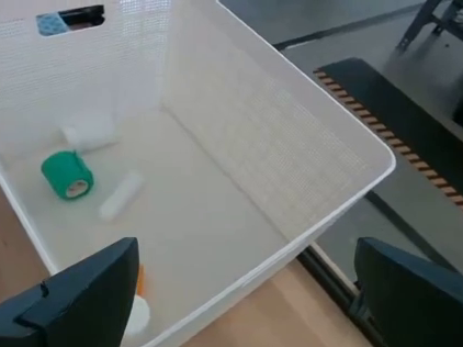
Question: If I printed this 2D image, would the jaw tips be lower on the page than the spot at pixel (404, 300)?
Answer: No.

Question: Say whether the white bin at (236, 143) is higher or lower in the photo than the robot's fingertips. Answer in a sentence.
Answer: In the photo, the white bin at (236, 143) appears higher than the robot's fingertips.

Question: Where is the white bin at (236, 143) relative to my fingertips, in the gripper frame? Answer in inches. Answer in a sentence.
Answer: The TCP reaches the white bin at (236, 143) after a tool-frame translation of 0.3 inches to the right, 1.9 inches down and 15.6 inches forward.

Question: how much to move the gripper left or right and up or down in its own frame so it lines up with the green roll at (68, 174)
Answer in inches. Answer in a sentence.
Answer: It's 8.0 inches to the left and 2.9 inches down in the gripper's frame.

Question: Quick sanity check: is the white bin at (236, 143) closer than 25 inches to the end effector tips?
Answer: yes

